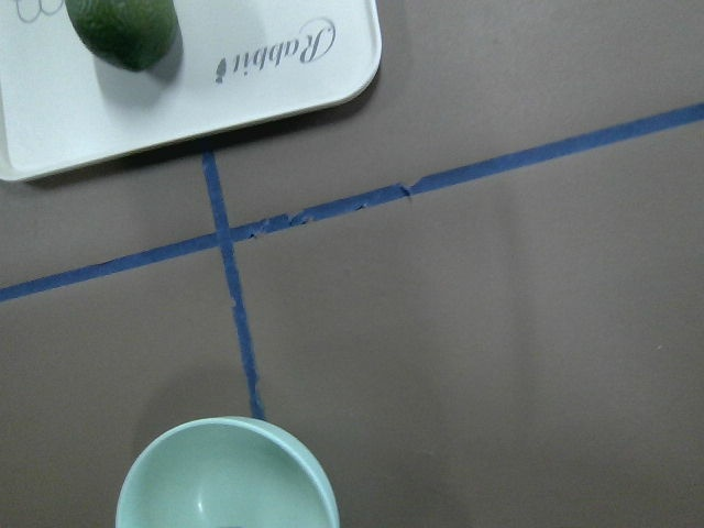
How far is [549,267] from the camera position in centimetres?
30.8

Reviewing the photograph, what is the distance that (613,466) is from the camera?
29.8 cm

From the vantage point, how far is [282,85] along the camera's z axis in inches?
13.41

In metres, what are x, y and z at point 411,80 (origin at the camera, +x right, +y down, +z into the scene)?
(0.038, -0.117, 0.327)

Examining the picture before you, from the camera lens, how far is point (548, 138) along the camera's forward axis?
1.015 ft

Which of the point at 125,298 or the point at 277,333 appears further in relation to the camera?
the point at 125,298

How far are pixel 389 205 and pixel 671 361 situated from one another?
18.9 cm

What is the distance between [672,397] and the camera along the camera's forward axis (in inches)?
11.52

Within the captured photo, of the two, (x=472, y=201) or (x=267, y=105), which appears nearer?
(x=472, y=201)

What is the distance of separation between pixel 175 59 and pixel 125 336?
199mm

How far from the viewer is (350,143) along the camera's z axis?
0.334 meters

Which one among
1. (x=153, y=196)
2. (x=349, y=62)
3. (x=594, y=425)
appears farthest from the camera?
(x=153, y=196)

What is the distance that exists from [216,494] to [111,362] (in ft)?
0.393

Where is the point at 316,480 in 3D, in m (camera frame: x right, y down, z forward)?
(-0.020, 0.118, 0.275)

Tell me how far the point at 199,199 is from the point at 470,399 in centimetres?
22.5

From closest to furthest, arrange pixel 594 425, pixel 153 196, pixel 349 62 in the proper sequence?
pixel 594 425 → pixel 349 62 → pixel 153 196

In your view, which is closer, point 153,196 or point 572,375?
point 572,375

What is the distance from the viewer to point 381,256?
32.9 cm

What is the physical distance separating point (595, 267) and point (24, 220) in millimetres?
402

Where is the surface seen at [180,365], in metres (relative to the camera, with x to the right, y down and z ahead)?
(-0.120, 0.072, 0.355)

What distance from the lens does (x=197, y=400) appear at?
35.2 centimetres

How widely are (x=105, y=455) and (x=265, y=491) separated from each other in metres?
0.126

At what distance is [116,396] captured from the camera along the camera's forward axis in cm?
36.5
